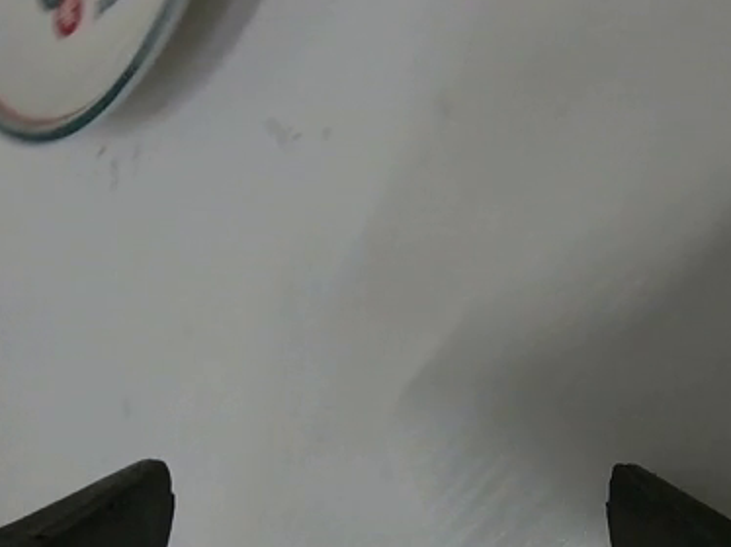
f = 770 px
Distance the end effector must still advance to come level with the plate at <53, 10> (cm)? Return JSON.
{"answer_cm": 19.3}
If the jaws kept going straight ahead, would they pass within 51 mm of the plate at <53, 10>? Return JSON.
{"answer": false}
